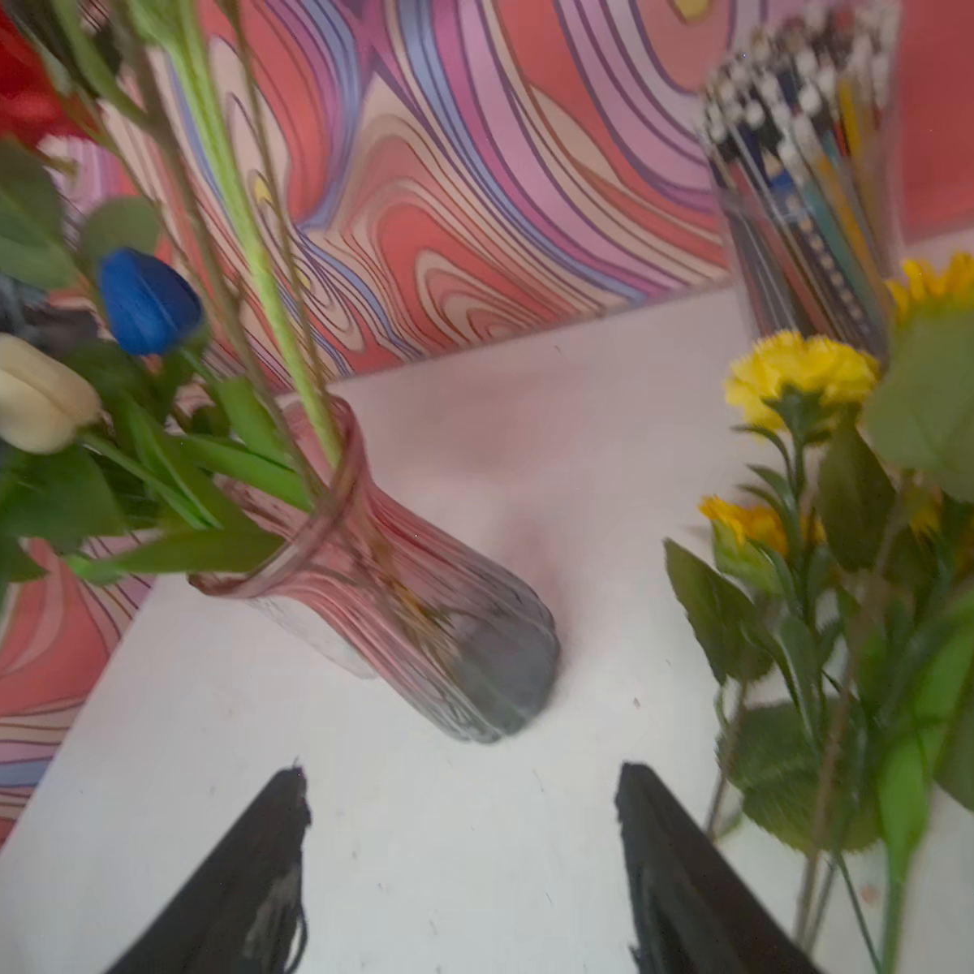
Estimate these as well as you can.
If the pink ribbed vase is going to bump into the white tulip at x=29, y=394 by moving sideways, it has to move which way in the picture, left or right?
Left

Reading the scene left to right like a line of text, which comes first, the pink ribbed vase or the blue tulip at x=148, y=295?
The blue tulip

